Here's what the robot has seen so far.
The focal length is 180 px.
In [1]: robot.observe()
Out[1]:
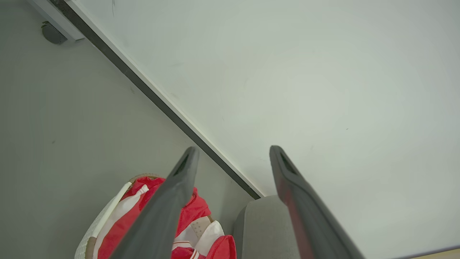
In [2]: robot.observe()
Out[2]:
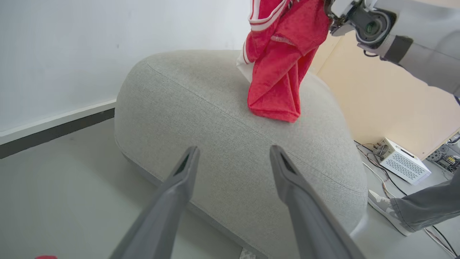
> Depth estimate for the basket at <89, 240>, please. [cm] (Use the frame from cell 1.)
It's roughly 27.2cm from the lens.
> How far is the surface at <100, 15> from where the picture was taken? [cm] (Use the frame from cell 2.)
I'd say 42.2cm.
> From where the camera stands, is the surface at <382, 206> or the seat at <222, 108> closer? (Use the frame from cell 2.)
The nearer one is the seat at <222, 108>.
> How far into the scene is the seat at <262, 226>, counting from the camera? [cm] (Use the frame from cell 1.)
That's 62.9cm.
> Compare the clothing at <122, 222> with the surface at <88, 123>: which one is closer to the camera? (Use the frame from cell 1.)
Going with the clothing at <122, 222>.
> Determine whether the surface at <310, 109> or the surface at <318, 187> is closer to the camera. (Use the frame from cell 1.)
The surface at <310, 109>, it seems.
